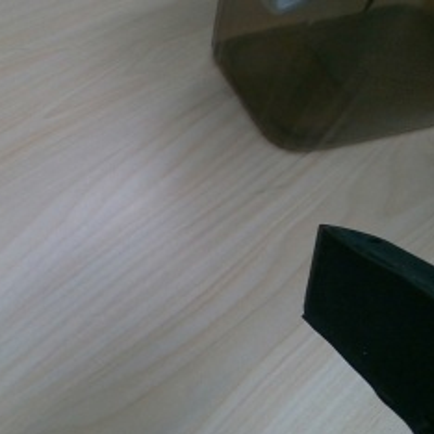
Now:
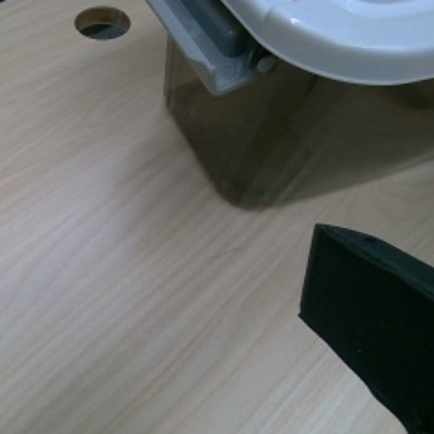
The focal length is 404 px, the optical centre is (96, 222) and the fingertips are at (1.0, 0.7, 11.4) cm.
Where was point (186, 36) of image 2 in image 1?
out of view
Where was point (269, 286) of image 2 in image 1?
[313, 220]
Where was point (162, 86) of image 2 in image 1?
[210, 38]
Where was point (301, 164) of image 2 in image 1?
[341, 109]
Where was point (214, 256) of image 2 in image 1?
[258, 191]
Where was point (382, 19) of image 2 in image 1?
out of view
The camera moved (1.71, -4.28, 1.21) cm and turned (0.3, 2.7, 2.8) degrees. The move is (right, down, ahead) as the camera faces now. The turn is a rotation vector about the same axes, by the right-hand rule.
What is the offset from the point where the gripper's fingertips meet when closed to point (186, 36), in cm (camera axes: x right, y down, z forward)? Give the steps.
In image 1: out of view, so can't triangulate
Depth ≈ 18.2 cm
Right of the camera = (x - centre x) * depth / focal length = (186 - 96) * 18.2 / 404 = 4.1 cm
Down from the camera = (y - centre y) * depth / focal length = (36 - 222) * 18.2 / 404 = -8.4 cm
From the fingertips = (right, down, depth) - fingertips = (4.1, -8.4, 18.2) - (1.0, 0.7, 11.4) = (3.1, -9.1, 6.8) cm
If I closed now, would that point be between the fingertips? no
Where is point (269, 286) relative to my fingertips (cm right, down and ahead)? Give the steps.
In image 1: (313, 220)
Lens distortion: small
Without the rotation = (313, 220) rotated by (-0.3, -2.7, -2.8) degrees = (289, 212)
Shift in y = 212 - 286 = -74 px
Pixels from centre = 212 - 222 = -10 px
Depth = (focal length * move down - pixels from centre * move ahead) / shift = (404 * (-4.28) - (-10) * 1.21) / (-74) = (-1729.12 - (-12.1)) / (-74) = -1717.02 / (-74) = 23.2 cm
Right of the camera = (x - centre x) * depth / focal length = (269 - 96) * 23.2 / 404 = 9.9 cm
Down from the camera = (y - centre y) * depth / focal length = (286 - 222) * 23.2 / 404 = 3.7 cm
From the fingertips = (right, down, depth) - fingertips = (9.9, 3.7, 23.2) - (1.0, 0.7, 11.4) = (8.9, 3.0, 11.8) cm
If I closed now, would that point be between the fingertips? no
